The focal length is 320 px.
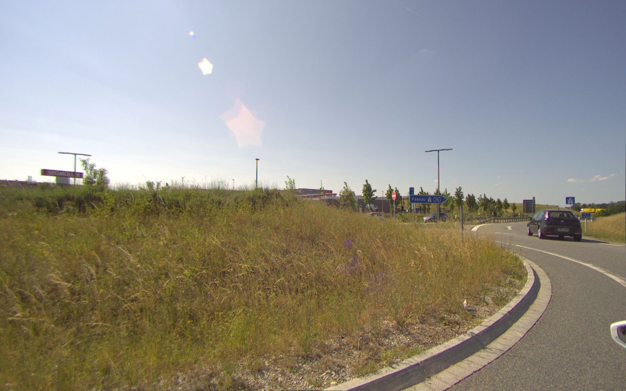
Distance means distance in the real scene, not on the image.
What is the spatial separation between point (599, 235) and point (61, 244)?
2246cm

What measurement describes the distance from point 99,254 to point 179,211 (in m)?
2.92

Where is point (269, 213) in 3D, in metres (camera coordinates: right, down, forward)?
(-1.25, 0.41, 8.68)

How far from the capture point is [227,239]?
6.54 meters

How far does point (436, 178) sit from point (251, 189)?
24.8 metres

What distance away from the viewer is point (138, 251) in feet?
18.0

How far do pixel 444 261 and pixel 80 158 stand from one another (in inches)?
492

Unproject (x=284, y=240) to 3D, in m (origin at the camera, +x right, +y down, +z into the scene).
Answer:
(-0.68, 0.90, 7.07)

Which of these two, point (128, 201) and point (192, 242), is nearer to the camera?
point (192, 242)

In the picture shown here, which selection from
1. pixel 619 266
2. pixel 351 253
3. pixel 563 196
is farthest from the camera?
pixel 563 196

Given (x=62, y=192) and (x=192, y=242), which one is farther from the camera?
(x=62, y=192)

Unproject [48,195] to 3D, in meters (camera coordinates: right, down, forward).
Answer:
(-6.69, -0.07, 8.04)

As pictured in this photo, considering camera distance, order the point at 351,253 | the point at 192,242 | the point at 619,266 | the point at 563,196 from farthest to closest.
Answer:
1. the point at 563,196
2. the point at 619,266
3. the point at 351,253
4. the point at 192,242

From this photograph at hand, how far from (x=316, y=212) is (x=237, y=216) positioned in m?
2.38

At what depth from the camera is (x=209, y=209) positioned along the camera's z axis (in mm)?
7979

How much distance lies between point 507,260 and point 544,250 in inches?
190

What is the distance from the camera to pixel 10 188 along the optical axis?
28.5ft

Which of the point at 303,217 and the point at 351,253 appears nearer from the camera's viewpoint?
the point at 351,253

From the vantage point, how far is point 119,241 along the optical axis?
5.80 meters

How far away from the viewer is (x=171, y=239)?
6.38 m

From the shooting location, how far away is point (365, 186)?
57875 mm

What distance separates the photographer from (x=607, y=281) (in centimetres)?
618

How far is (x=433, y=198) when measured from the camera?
96.4 ft
